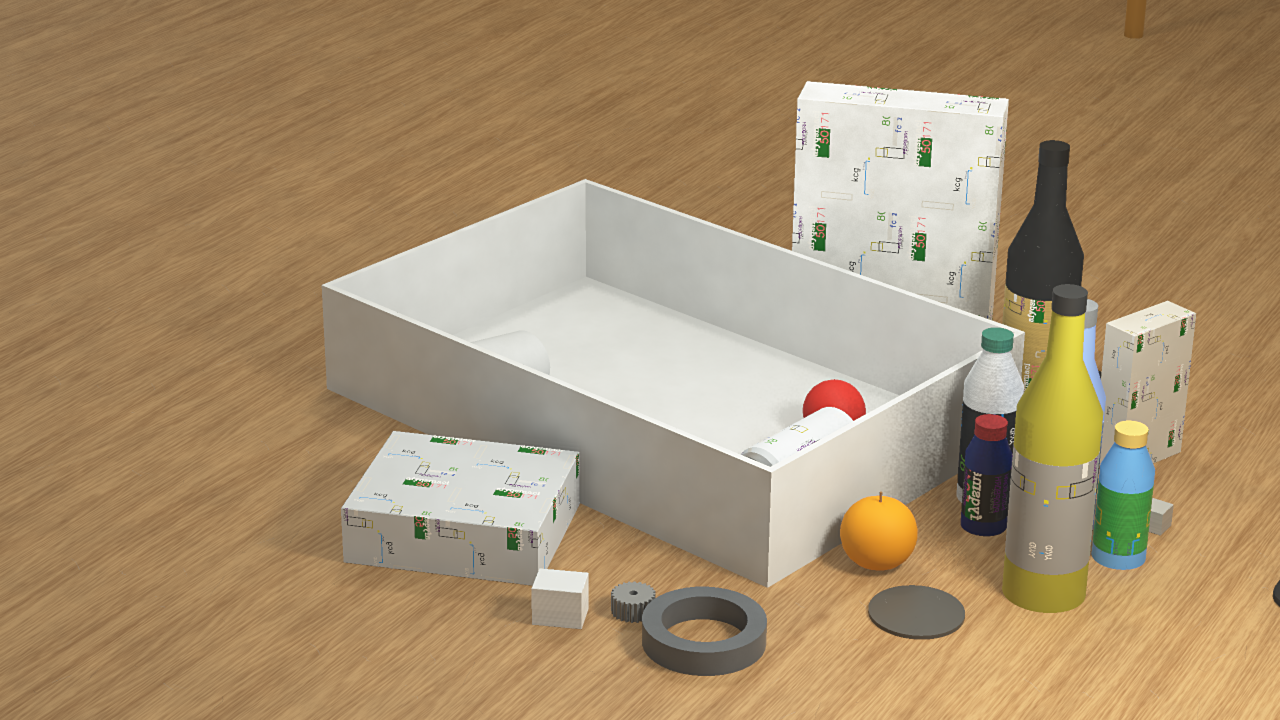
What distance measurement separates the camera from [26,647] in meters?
2.254

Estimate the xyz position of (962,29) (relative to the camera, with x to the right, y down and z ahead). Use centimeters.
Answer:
(47.5, -48.7, 379.1)

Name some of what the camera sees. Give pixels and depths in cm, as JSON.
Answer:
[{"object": "box", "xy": [1148, 375], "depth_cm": 251.8}]

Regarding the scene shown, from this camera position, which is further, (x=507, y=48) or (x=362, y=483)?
(x=507, y=48)

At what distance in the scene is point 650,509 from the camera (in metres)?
2.428

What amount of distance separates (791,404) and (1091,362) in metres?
0.402

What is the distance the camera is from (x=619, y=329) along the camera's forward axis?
2843mm

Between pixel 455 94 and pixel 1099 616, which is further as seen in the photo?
pixel 455 94

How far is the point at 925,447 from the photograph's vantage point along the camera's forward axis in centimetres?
249.2

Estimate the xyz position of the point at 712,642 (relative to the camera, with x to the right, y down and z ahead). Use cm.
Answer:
(6.3, 24.4, 222.5)

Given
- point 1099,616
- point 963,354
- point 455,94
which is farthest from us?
point 455,94

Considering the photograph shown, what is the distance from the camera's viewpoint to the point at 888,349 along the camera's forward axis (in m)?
2.692

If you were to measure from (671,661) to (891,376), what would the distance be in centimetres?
58.6

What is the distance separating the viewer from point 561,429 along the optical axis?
2.478 m

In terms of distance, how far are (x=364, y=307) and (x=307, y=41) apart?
118.7 centimetres

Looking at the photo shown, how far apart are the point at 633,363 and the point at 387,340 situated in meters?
0.292

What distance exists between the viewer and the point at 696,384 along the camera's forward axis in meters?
2.722

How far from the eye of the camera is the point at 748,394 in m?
2.702
